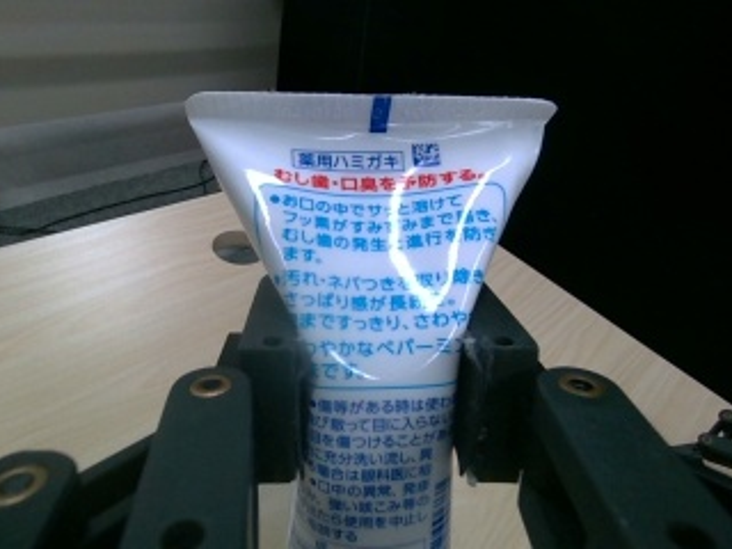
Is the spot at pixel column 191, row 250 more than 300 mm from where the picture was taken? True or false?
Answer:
true
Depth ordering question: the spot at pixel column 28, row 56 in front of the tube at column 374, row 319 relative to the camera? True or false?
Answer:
false
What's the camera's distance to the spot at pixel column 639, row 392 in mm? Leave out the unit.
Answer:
433
